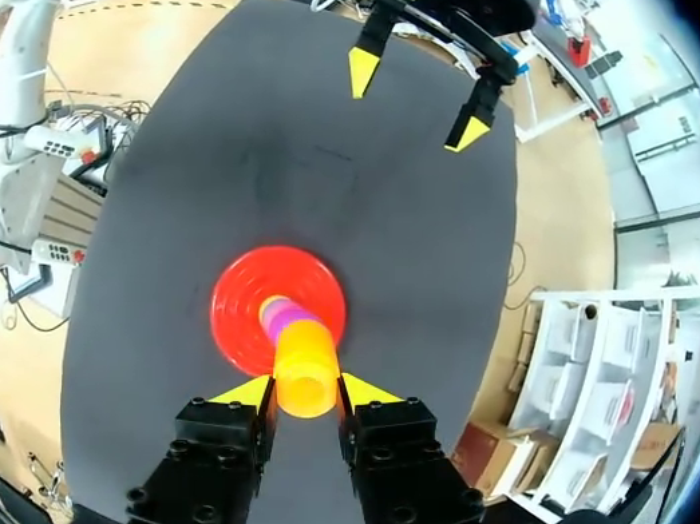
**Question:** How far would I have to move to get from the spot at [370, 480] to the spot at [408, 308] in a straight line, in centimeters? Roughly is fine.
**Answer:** roughly 35 cm

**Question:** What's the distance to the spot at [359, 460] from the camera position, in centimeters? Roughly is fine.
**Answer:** roughly 7 cm

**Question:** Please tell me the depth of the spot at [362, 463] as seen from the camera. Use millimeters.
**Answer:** roughly 68 mm

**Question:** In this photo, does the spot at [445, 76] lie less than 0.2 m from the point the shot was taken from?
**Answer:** no

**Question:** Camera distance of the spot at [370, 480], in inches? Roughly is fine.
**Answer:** roughly 2 in

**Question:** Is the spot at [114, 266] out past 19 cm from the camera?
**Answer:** yes

